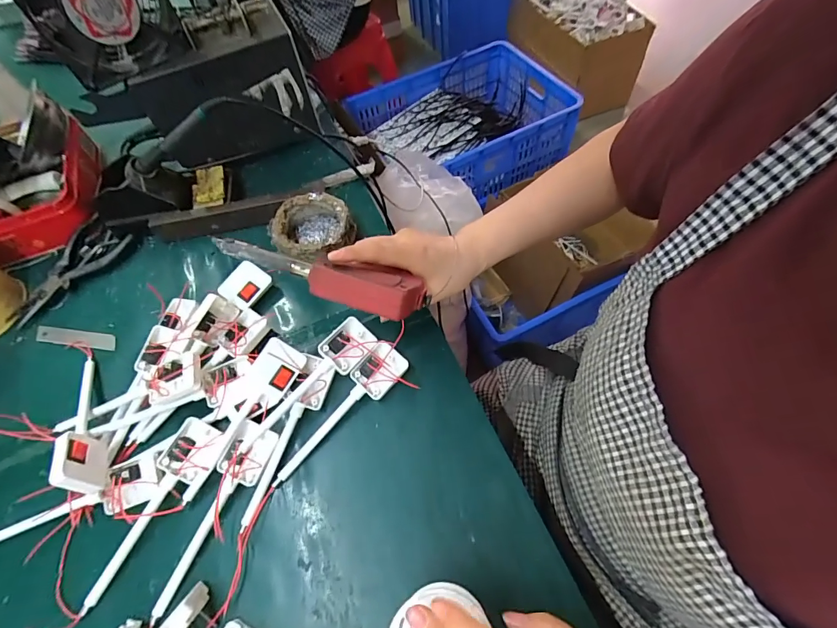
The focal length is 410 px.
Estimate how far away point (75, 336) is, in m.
0.441
